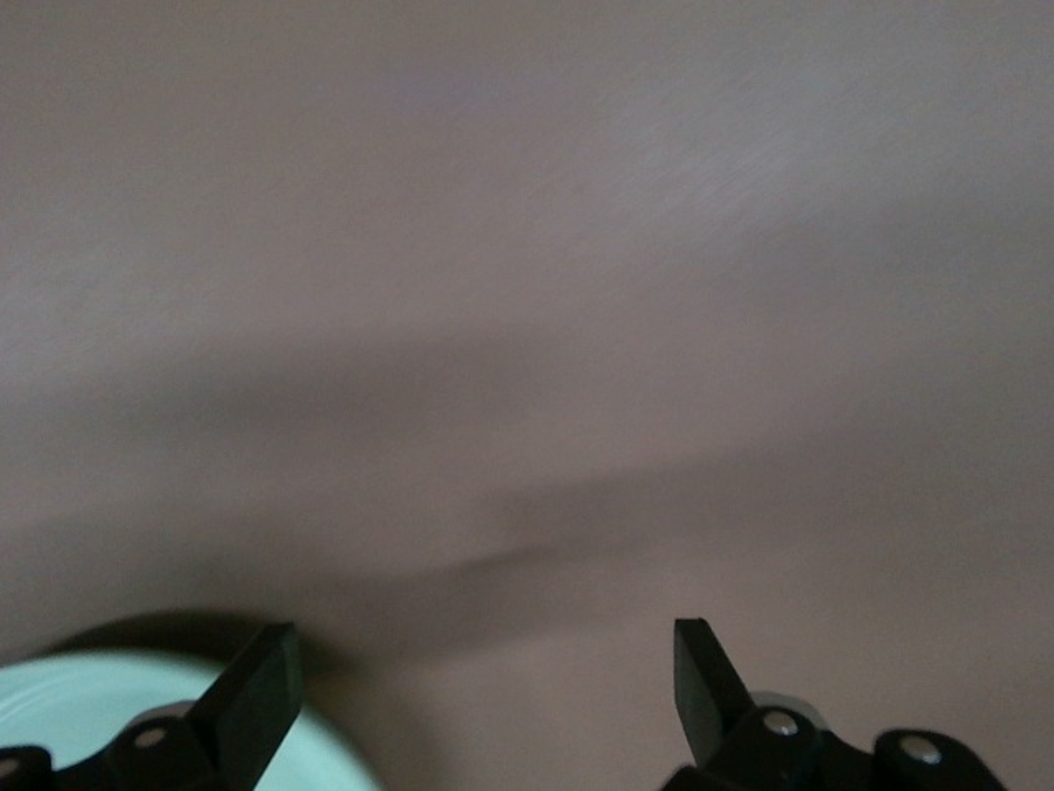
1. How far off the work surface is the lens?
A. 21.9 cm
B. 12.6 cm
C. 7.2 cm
A
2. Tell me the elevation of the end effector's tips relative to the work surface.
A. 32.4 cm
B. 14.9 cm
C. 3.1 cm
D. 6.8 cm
D
